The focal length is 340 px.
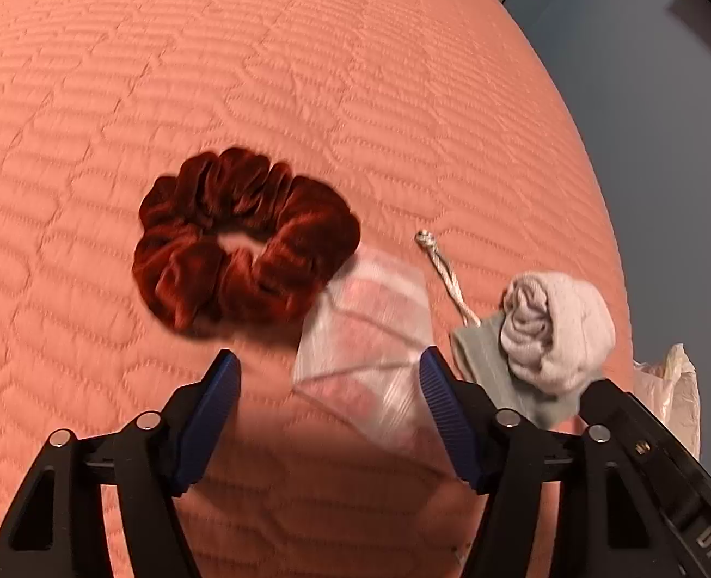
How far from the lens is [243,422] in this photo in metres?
0.12

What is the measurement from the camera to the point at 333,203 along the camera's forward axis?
122 mm

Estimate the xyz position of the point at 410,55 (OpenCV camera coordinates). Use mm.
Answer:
(51, -198, 234)

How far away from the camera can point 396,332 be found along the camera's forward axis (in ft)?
0.43

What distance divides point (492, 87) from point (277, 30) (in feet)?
0.68

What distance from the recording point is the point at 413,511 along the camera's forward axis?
12.5 centimetres

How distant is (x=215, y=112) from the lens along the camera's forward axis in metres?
0.15

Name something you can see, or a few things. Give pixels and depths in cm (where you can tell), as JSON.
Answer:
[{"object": "clear plastic bag", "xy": [367, 339]}, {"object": "quilted salmon bed", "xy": [160, 73], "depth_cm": 15.0}, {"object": "dark red velvet scrunchie", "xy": [241, 236], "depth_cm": 13.6}]

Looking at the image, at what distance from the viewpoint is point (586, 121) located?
0.80m

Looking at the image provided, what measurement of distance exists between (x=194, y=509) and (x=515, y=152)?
11.97 inches

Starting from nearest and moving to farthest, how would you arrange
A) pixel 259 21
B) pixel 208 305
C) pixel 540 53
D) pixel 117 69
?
pixel 208 305 < pixel 117 69 < pixel 259 21 < pixel 540 53

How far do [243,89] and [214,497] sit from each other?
0.682 ft

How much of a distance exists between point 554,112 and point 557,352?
337 millimetres

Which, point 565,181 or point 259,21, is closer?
point 259,21

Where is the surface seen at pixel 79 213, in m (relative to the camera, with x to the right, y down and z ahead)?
(-0.129, -0.033, 0.114)

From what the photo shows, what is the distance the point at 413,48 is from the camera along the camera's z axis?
0.24m

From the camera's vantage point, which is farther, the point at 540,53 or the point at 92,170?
the point at 540,53

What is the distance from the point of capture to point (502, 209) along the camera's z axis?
201 millimetres
